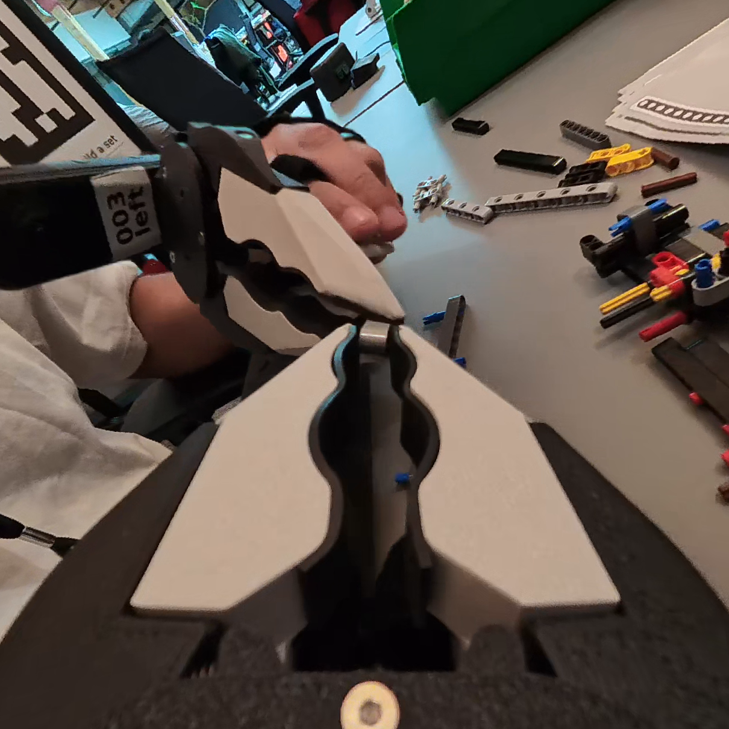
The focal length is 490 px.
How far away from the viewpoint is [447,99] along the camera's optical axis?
0.474 meters

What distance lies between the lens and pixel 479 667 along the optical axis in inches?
2.17

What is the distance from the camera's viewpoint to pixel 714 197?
219 millimetres

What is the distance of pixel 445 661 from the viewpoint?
6.18 inches

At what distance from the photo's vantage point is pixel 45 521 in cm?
28.6

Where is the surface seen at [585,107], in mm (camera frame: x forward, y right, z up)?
(341, 156, 181)

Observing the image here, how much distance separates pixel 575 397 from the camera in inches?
7.67

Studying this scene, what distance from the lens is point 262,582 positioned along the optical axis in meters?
0.066

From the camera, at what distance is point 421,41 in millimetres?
438

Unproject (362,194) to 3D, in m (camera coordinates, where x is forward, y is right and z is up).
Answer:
(0.196, 0.000, 0.068)

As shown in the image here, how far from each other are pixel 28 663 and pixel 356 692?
0.040 metres

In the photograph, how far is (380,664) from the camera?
0.553 ft

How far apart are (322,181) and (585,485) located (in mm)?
159

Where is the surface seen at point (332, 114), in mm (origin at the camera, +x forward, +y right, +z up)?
(832, -51, 420)
